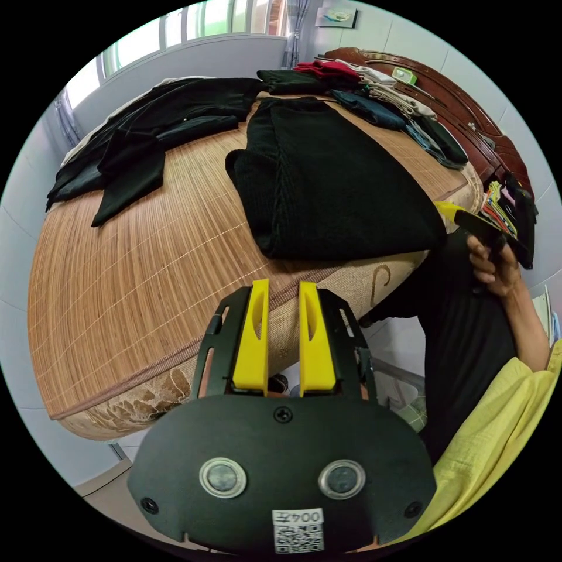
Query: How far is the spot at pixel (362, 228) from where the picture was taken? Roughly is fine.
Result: It's about 0.23 m away.
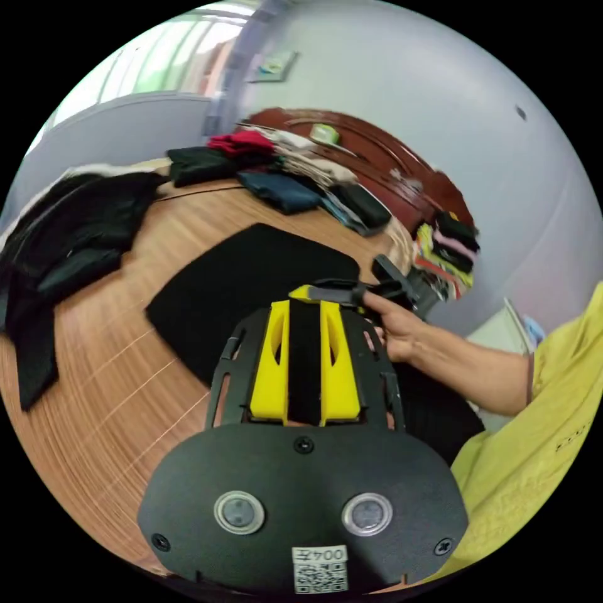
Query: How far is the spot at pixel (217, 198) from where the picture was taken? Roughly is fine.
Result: It's about 0.69 m away.
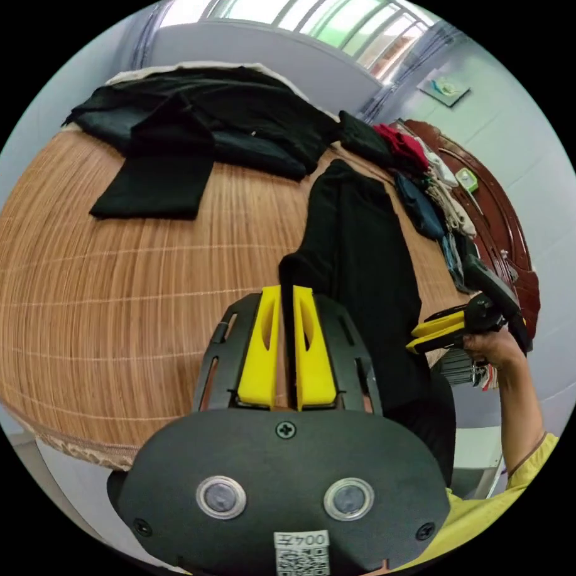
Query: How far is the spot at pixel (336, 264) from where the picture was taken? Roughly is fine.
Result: It's about 0.35 m away.
